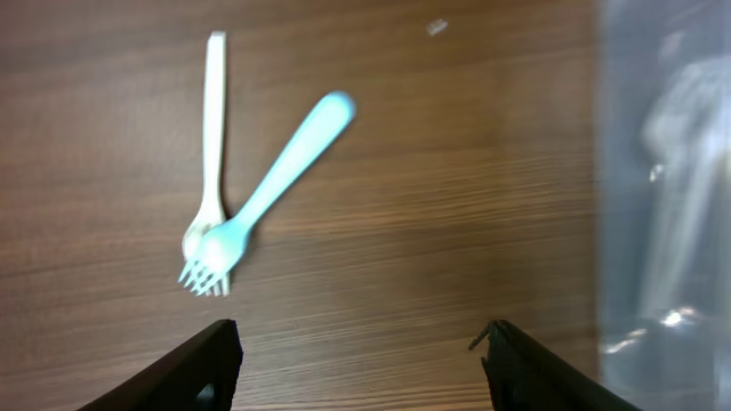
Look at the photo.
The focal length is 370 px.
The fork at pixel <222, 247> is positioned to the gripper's left.
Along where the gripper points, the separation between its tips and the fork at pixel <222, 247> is 12.2 cm.
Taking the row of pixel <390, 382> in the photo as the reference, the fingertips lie above it.
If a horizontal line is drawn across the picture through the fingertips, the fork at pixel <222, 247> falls above it.
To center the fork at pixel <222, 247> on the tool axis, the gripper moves 8.8 cm to the left and 5.0 cm down.
